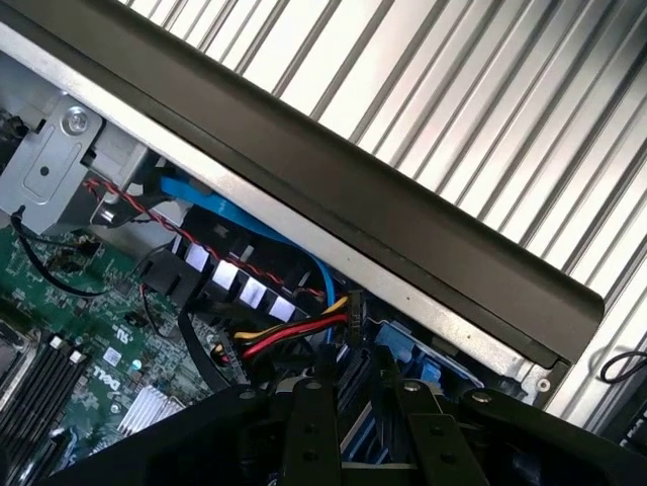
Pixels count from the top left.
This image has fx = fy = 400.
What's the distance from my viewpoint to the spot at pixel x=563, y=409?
31.9cm.
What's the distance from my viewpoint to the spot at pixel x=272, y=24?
34.8cm.
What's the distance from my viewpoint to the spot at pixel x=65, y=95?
25.2cm.
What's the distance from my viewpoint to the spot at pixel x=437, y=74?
33.5cm.
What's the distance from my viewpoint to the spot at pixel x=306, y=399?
9.4cm.
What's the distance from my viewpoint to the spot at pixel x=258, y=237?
23.3cm.
